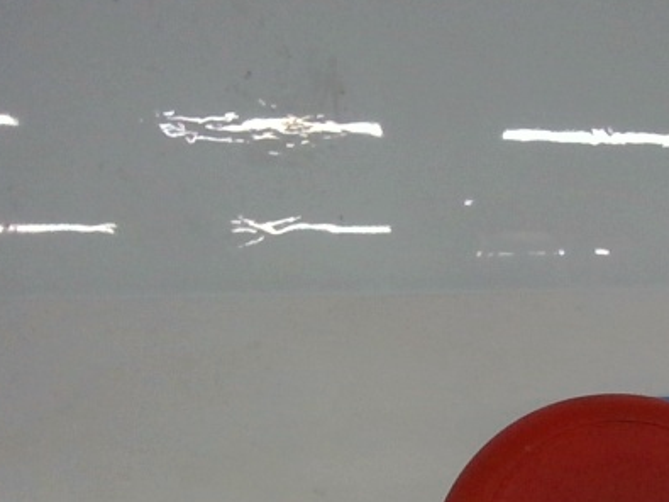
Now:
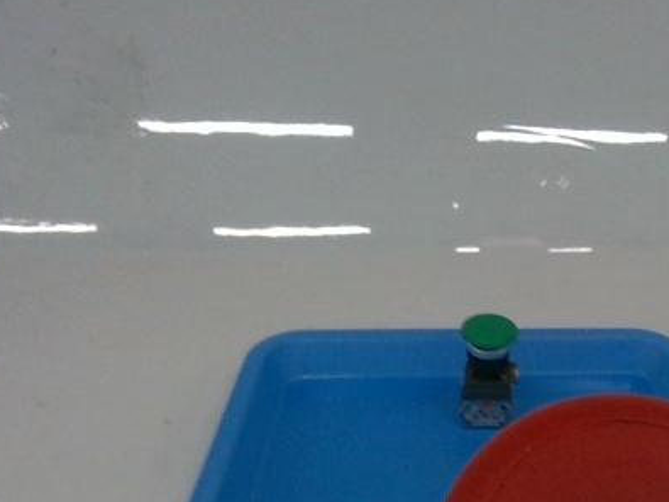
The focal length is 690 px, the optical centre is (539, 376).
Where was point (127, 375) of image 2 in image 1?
[393, 451]
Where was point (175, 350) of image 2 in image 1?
[429, 417]
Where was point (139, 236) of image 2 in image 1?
[333, 277]
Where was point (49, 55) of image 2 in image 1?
[253, 82]
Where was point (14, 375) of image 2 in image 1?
[270, 452]
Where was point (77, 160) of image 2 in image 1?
[273, 195]
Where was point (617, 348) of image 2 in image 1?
out of view
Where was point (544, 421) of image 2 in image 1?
on the gripper
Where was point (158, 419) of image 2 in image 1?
out of view
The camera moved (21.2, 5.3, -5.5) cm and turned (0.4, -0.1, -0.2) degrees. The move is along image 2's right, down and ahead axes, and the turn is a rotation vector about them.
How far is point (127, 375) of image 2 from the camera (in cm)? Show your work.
In image 1: (393, 451)
Lens distortion: small
Corrected for the turn = (393, 451) rotated by (-0.4, 0.1, 0.2) degrees = (394, 455)
Parallax in x = 394 - 127 = 267 px
Pixels from centre = 394 - 539 = -145 px
Depth = (focal length * move right - pixels from centre * move ahead) / parallax = (690 * 21.2 - (-145) * (-5.5)) / 267 = (14628 - 797.5) / 267 = 13830.5 / 267 = 51.8 cm
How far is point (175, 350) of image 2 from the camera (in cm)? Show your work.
In image 1: (429, 417)
Lens distortion: small
Corrected for the turn = (429, 417) rotated by (-0.4, 0.1, 0.2) degrees = (430, 421)
Parallax in x = 430 - 175 = 255 px
Pixels from centre = 430 - 539 = -109 px
Depth = (focal length * move right - pixels from centre * move ahead) / parallax = (690 * 21.2 - (-109) * (-5.5)) / 255 = (14628 - 599.5) / 255 = 14028.5 / 255 = 55.0 cm
